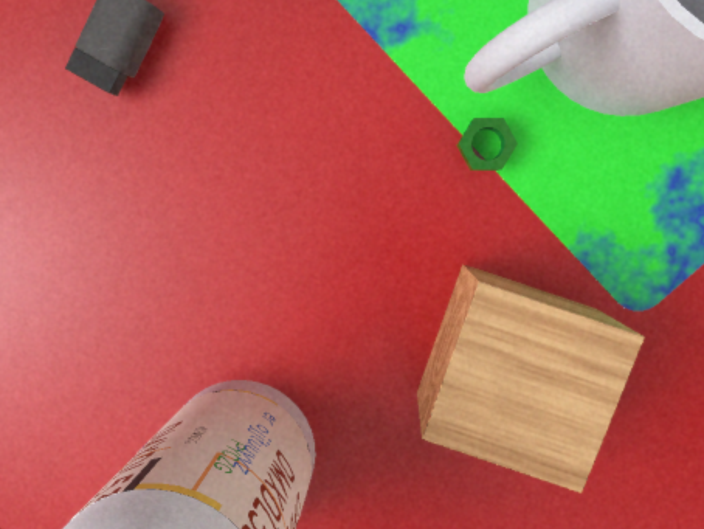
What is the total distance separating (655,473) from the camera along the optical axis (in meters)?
0.291

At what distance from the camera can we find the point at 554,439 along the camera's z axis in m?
0.235

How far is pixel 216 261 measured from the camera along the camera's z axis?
11.56 inches

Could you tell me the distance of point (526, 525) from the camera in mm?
297

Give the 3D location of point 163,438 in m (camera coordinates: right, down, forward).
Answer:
(-0.062, 0.058, 0.233)

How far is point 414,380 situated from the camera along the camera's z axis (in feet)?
0.963

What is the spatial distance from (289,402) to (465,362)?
91 mm

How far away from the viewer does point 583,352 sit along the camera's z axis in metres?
0.232

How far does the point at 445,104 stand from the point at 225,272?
112 millimetres

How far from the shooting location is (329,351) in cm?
29.5

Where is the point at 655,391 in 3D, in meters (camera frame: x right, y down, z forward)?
(0.124, 0.052, 0.288)

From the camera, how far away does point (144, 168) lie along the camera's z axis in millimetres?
292
